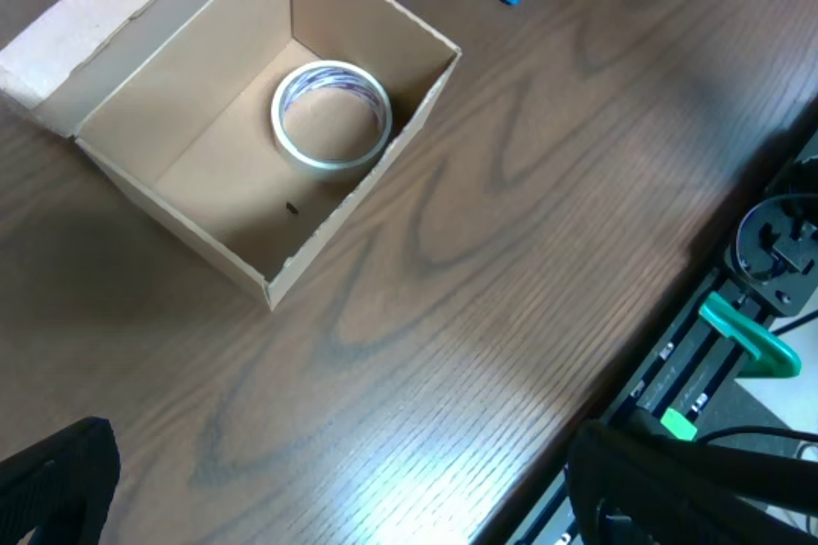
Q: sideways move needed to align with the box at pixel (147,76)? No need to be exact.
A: It's 113 millimetres left.
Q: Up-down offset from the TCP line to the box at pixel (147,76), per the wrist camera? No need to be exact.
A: Move 49 millimetres up.
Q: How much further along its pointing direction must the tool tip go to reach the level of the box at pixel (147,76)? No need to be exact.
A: That'd be 241 millimetres.
